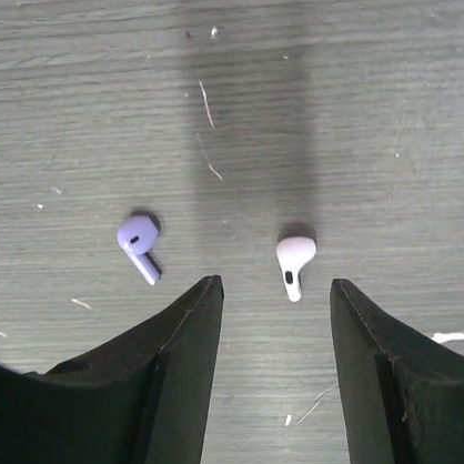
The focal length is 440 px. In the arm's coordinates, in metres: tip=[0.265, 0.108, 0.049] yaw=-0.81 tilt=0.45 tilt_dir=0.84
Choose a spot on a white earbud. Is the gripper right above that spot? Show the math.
White earbud: at (295, 252)
Spot straight below the gripper: (279, 244)
Error right in the image ≈ 0.007 m
Error up in the image ≈ -0.003 m
Image right, in the arm's axes = (cos(yaw), sin(yaw)) = (cos(-0.81), sin(-0.81)) = (0.689, -0.724)
Image up, in the arm's axes = (-sin(yaw), cos(yaw)) = (0.724, 0.689)
Move = error right · image right + error up · image up = 0.007 · (0.689, -0.724) + (-0.003) · (0.724, 0.689) = (0.003, -0.007) m
Target = tip + move = (0.265, 0.108) + (0.003, -0.007) = (0.268, 0.101) m
Length of the move = √(0.003² + (-0.007)²) = 0.008 m
Lined up (within 0.02 m)? 0.008 < 0.02, so yes
